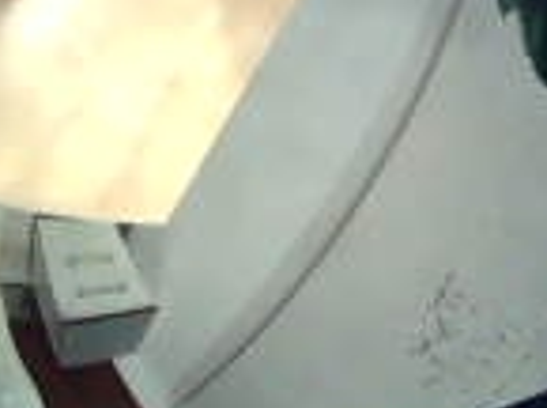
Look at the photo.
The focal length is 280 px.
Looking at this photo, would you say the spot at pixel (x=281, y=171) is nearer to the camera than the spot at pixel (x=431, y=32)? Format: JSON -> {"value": false}
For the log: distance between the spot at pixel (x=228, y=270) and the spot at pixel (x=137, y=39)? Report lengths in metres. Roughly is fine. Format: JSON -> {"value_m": 0.90}
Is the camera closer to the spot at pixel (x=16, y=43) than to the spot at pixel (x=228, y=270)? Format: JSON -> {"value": true}
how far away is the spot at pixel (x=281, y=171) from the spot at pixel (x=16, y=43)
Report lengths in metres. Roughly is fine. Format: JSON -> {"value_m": 0.79}
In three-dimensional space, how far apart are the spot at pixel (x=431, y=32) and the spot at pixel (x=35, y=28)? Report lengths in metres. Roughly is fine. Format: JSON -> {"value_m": 0.89}
